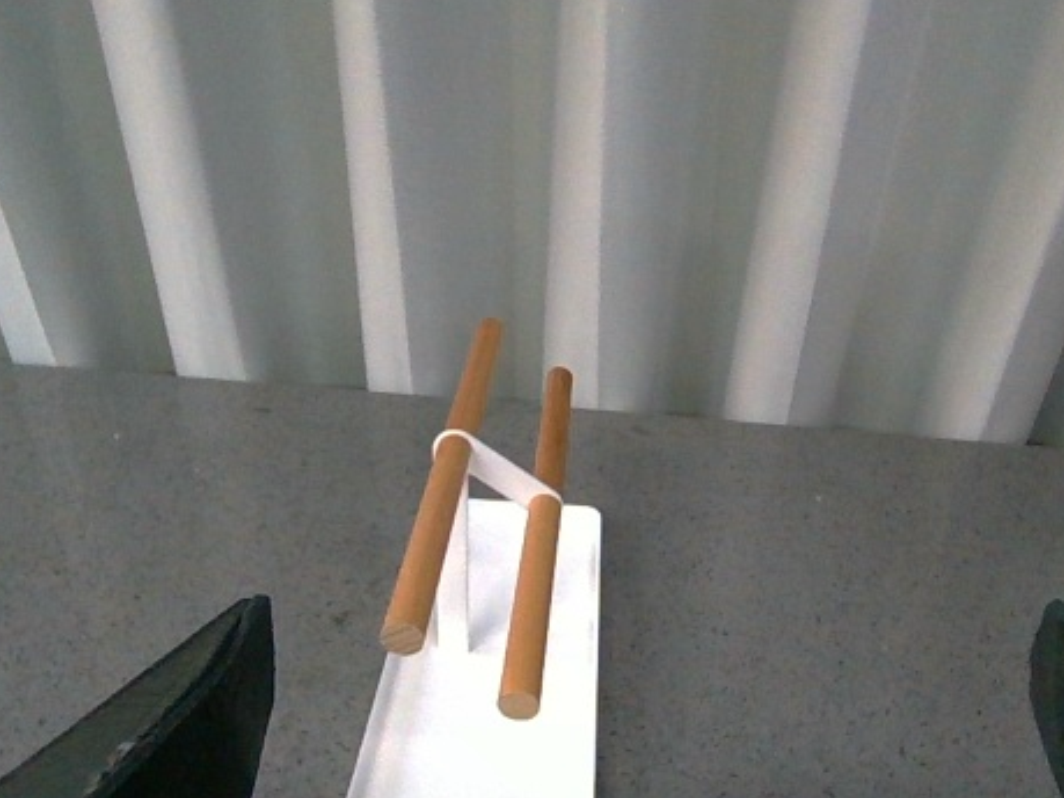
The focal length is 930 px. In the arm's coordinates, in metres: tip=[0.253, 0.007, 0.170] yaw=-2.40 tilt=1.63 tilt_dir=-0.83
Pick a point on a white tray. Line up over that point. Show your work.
White tray: at (455, 787)
Spot straight below the gripper: below the image
Error right in the image ≈ -0.047 m
Error up in the image ≈ 0.222 m
Image right, in the arm's axes = (cos(yaw), sin(yaw)) = (cos(-2.40), sin(-2.40)) = (-0.737, -0.675)
Image up, in the arm's axes = (-sin(yaw), cos(yaw)) = (0.675, -0.737)
Move = error right × image right + error up × image up = -0.047 × (-0.737, -0.675) + 0.222 × (0.675, -0.737) = (0.184, -0.132) m
New position = tip + move = (0.253, 0.007) + (0.184, -0.132) = (0.437, -0.125) m
Distance to move = √(0.184² + (-0.132)²) = 0.226 m
Lined up before the move (within 0.02 m)? 0.226 ≥ 0.02, so no
